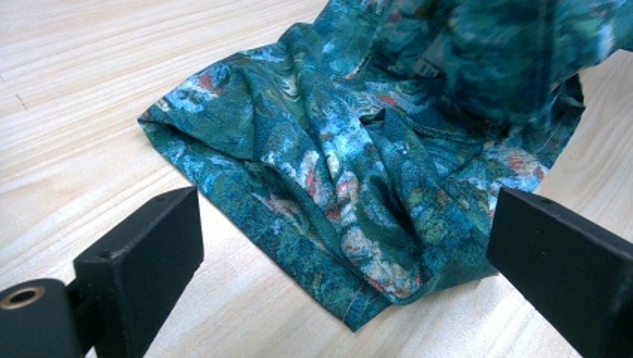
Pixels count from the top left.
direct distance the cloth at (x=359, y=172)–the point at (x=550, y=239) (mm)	93
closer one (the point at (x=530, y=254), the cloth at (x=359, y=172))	point at (x=530, y=254)
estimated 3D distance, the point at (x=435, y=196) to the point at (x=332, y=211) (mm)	48
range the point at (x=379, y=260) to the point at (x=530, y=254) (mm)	71
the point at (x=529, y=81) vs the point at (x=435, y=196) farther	point at (x=529, y=81)
